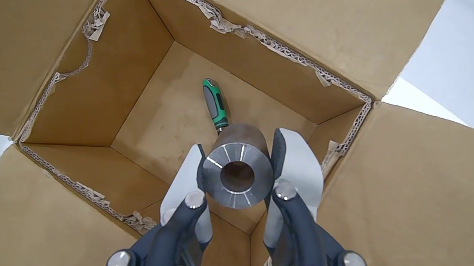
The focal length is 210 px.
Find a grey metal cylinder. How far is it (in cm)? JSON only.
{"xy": [233, 155], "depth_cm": 10.7}
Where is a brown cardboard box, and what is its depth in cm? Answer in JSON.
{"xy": [322, 8], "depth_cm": 18.9}
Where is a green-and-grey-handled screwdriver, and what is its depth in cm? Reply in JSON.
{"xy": [212, 94], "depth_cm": 33.6}
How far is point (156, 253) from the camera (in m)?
0.068
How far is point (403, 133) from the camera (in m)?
0.182
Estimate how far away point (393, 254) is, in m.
0.154
